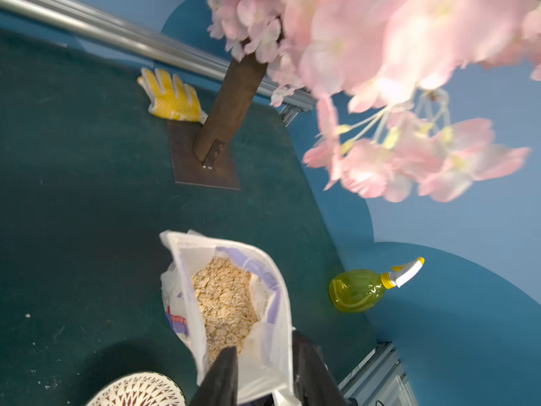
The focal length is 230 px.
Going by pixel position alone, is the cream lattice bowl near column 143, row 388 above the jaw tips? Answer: no
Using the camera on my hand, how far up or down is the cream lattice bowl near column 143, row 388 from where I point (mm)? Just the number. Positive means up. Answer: -183
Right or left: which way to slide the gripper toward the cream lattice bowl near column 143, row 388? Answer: left
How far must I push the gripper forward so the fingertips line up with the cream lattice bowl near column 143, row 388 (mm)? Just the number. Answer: 84
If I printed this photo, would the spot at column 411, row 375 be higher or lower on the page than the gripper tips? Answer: lower
